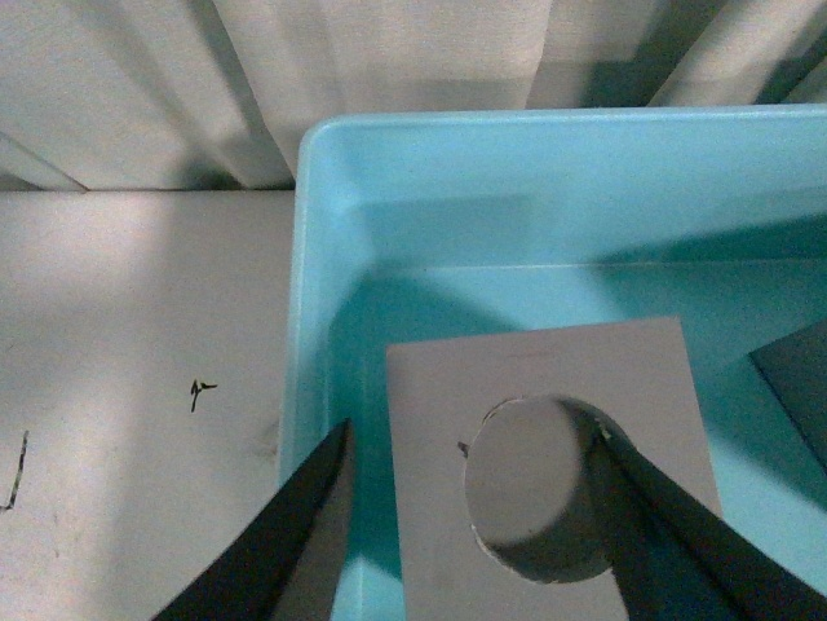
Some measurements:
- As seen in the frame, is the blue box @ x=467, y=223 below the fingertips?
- No
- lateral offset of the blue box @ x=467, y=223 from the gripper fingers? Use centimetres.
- 1.5 cm to the right
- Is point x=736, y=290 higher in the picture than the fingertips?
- Yes
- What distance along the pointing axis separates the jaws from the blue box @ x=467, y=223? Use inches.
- Around 5.4 in
